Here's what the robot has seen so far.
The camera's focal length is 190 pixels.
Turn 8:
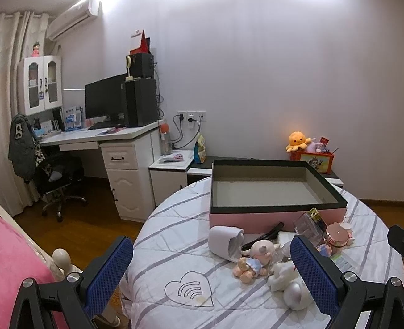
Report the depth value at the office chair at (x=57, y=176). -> Looks like 139 cm.
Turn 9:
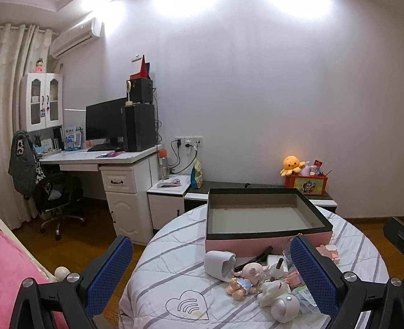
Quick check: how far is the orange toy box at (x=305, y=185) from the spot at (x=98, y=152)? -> Somewhere around 173 cm.
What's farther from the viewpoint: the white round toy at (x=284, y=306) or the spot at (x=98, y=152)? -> I'd go with the spot at (x=98, y=152).
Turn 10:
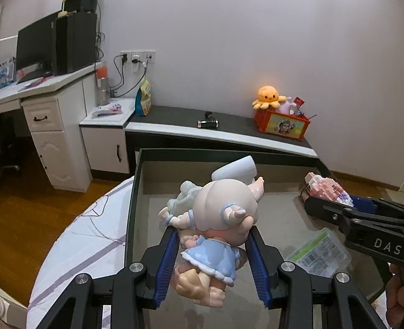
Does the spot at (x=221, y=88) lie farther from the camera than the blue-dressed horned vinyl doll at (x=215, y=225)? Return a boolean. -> True
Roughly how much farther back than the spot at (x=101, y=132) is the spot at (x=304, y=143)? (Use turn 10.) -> Roughly 18 cm farther from the camera.
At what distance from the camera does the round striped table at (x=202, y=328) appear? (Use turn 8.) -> Depth: 16 cm.
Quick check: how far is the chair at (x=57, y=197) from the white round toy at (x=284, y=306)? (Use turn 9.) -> About 189 cm.
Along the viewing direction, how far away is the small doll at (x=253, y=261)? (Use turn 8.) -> 24 cm, roughly.
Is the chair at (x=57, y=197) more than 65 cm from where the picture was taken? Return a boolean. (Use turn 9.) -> True
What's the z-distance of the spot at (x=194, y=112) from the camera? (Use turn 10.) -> Roughly 125 cm.
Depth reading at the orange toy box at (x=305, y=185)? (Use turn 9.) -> I'd say 132 cm.
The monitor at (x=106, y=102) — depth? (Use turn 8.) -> I'd estimate 154 cm.
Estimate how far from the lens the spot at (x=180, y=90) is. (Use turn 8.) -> I'd estimate 154 cm.
